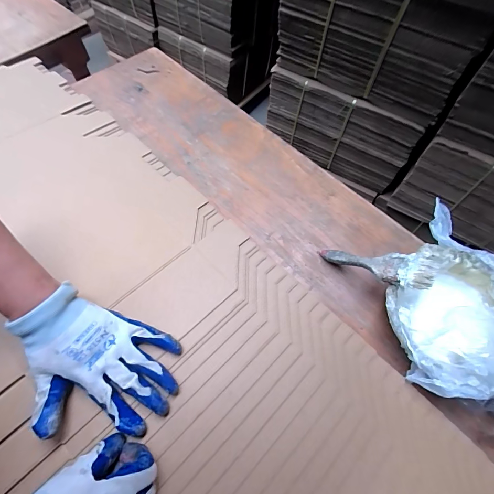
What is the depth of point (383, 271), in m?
0.446
